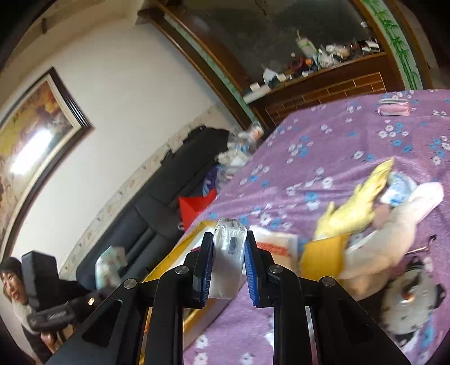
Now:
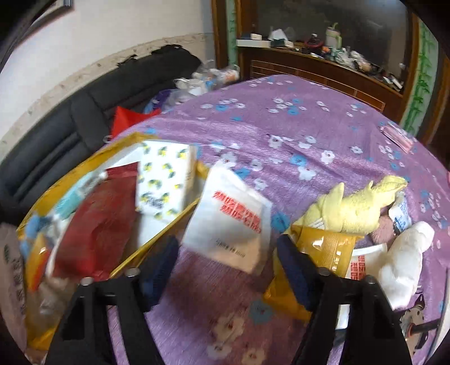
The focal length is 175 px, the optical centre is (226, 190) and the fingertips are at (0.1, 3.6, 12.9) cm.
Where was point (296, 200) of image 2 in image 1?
[313, 225]
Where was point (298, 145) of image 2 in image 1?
[305, 186]
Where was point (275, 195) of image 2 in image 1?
[297, 228]
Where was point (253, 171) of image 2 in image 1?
[282, 218]
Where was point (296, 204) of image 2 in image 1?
[312, 228]
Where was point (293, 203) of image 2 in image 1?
[311, 229]
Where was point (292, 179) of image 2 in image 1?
[307, 213]
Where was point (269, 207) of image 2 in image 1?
[295, 238]
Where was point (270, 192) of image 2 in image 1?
[294, 228]
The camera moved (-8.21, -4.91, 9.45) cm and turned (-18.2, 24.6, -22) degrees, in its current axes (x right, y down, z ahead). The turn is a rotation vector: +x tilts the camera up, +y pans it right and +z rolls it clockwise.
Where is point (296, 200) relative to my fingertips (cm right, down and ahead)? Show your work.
Match in image 1: (313, 225)
Lens distortion: large, but it mostly cancels out here
Corrected for the turn = (313, 225) rotated by (18.2, -24.6, 22) degrees = (225, 182)
Shift in x = 225 - 296 = -71 px
Pixels from centre = 225 - 226 = -1 px
Depth = (focal length × move right - pixels from centre × move ahead) / shift = (175 × (-8.21) - (-1) × 9.45) / (-71) = (-1436.75 - (-9.45)) / (-71) = -1427.3 / (-71) = 20.1 cm
Right of the camera ≈ 8.6 cm
Down from the camera ≈ 1.2 cm
From the fingertips = (right, down, depth) - fingertips = (8.6, 1.2, 20.1) - (0.1, 3.6, 12.9) = (8.5, -2.4, 7.2) cm
Between the fingers? no
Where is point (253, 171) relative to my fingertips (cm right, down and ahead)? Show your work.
Match in image 1: (282, 218)
Lens distortion: small
Corrected for the turn = (282, 218) rotated by (18.2, -24.6, 22) degrees = (203, 166)
Shift in x = 203 - 253 = -50 px
Pixels from centre = 203 - 226 = -23 px
Depth = (focal length × move right - pixels from centre × move ahead) / shift = (175 × (-8.21) - (-23) × 9.45) / (-50) = (-1436.75 - (-217.35)) / (-50) = -1219.4 / (-50) = 24.4 cm
Right of the camera = (x - centre x) × depth / focal length = (253 - 226) × 24.4 / 175 = 3.8 cm
Down from the camera = (y - centre y) × depth / focal length = (171 - 190) × 24.4 / 175 = -2.6 cm
From the fingertips = (right, down, depth) - fingertips = (3.8, -2.6, 24.4) - (0.1, 3.6, 12.9) = (3.7, -6.2, 11.5) cm
Between the fingers? no
